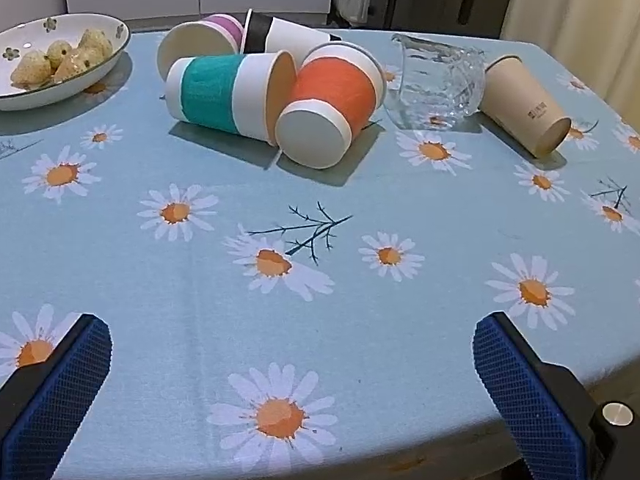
[INFO] the orange-sleeved paper cup at (339, 87) - width: 2.4 inches.
[INFO] camera-to-orange-sleeved paper cup at (339, 87) distance: 13.0 inches.
[INFO] the orange-sleeved paper cup at (339, 87) → the tan cup at (519, 104) length: 7.0 inches.
